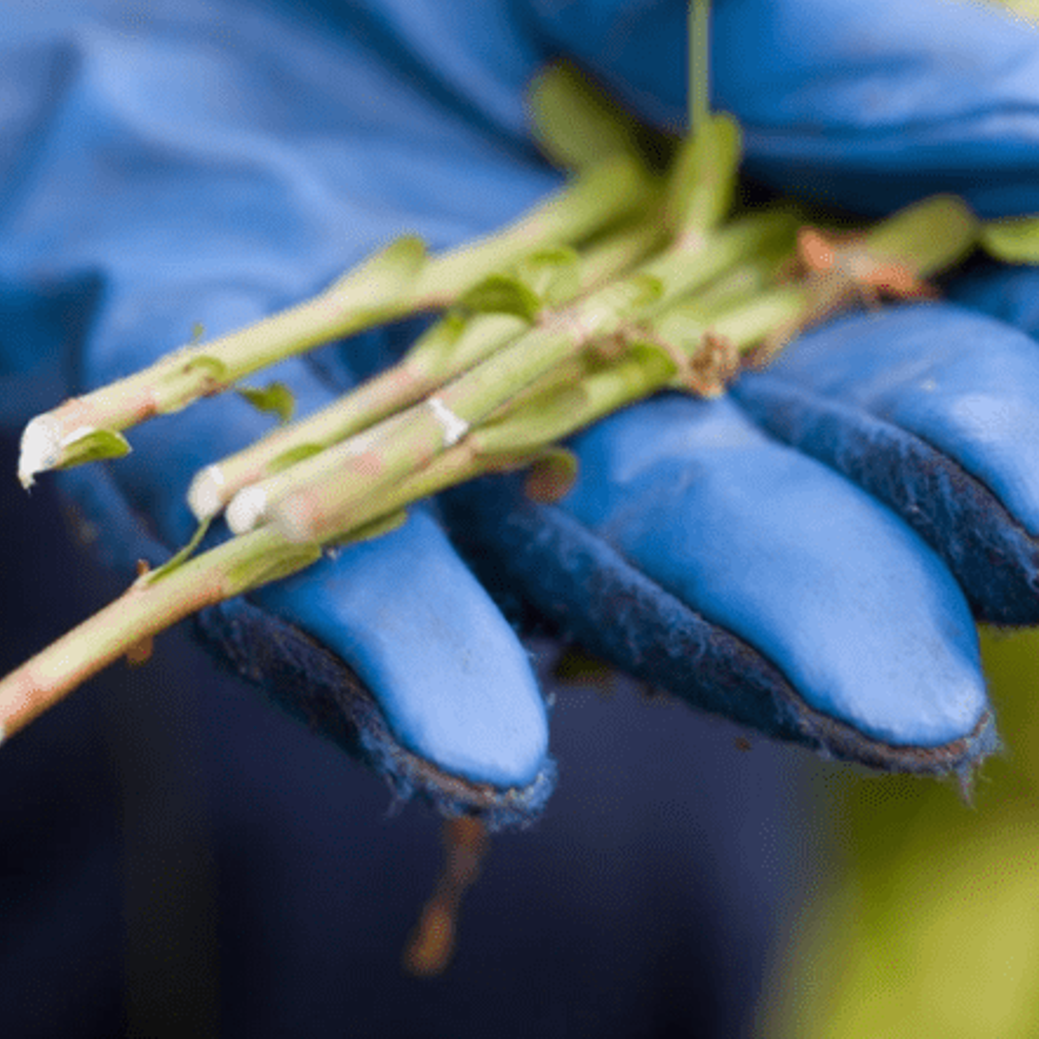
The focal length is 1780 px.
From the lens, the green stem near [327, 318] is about 196 mm away.
